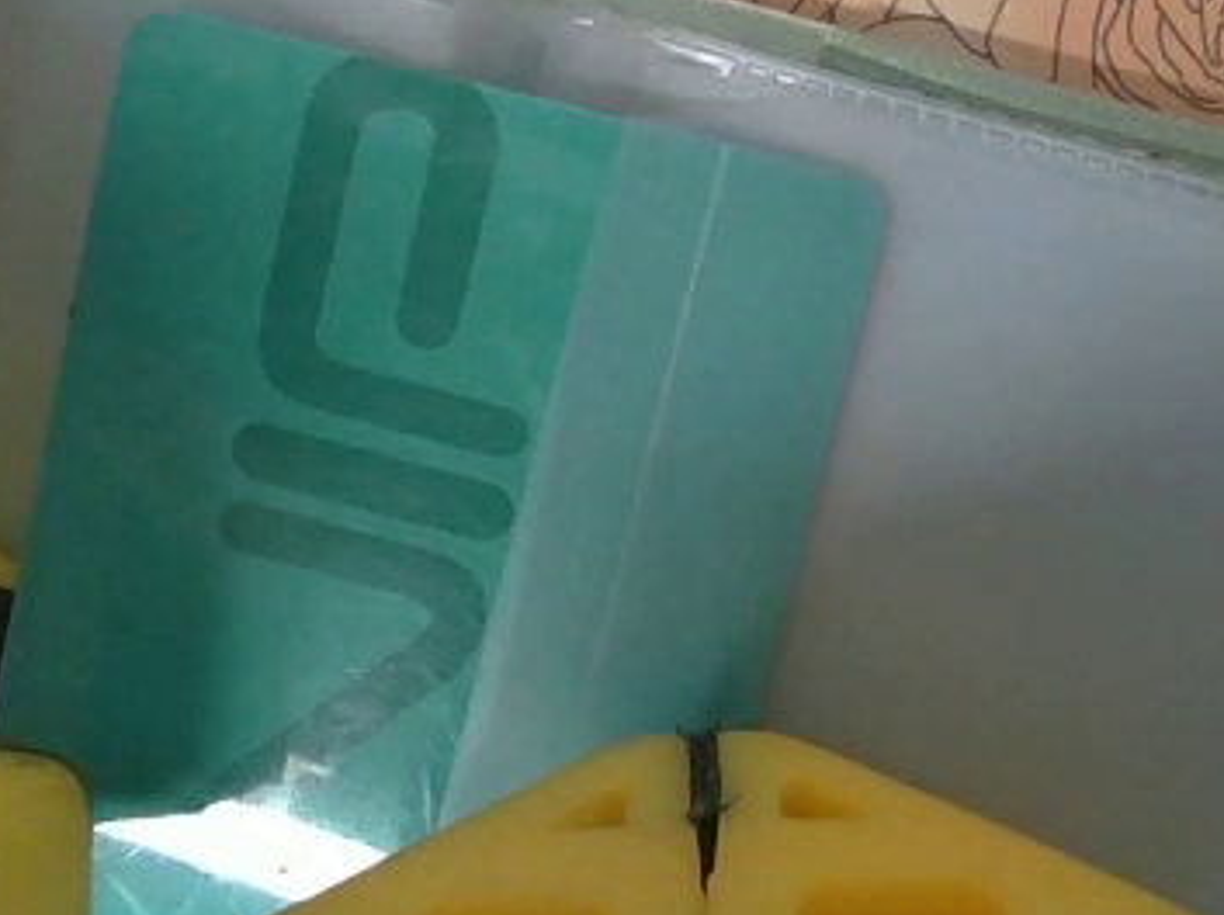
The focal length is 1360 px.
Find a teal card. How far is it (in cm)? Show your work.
Location: (449, 362)
Endpoints: (60, 392), (795, 567)
Span in the image = sqrt((795 - 60)**2 + (567 - 392)**2) = 756 px
True span ~ 5.3 cm
Distance from the camera = focal length * true span / span in the image = 1360 * 5.3 / 756 = 9.5 cm
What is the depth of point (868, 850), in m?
0.07
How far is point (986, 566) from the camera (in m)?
0.09
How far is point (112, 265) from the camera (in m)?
0.10
